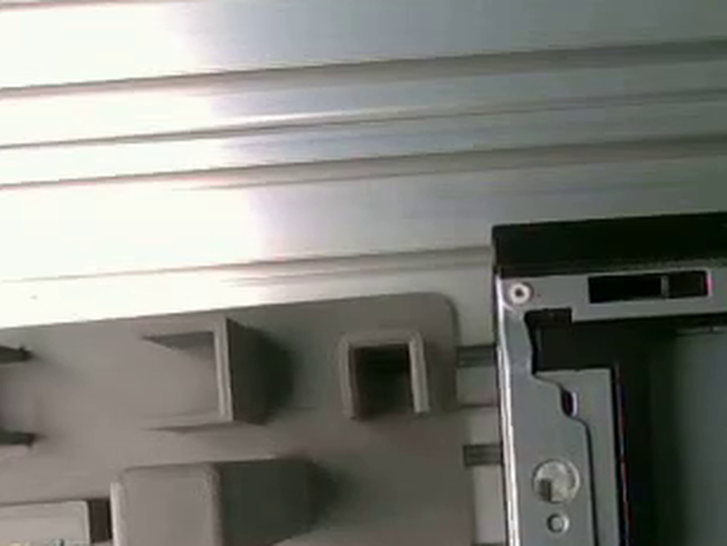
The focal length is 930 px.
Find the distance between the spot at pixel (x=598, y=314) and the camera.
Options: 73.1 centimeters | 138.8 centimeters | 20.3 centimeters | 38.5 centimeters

20.3 centimeters

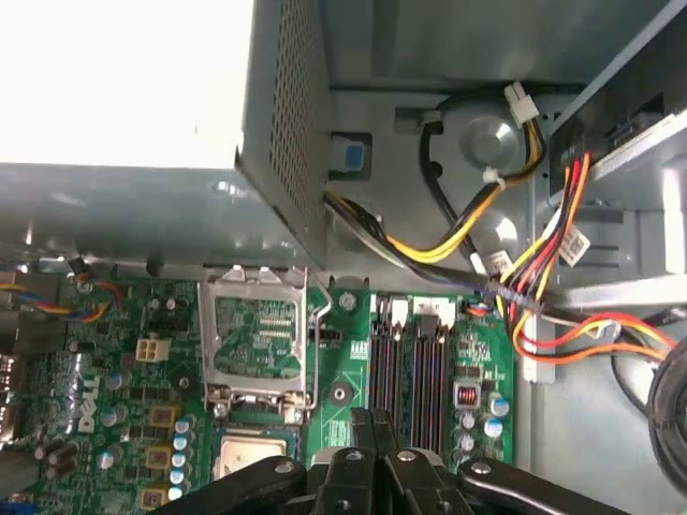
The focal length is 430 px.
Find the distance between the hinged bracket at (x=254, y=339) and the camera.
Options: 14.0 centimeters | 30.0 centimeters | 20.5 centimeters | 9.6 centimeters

20.5 centimeters

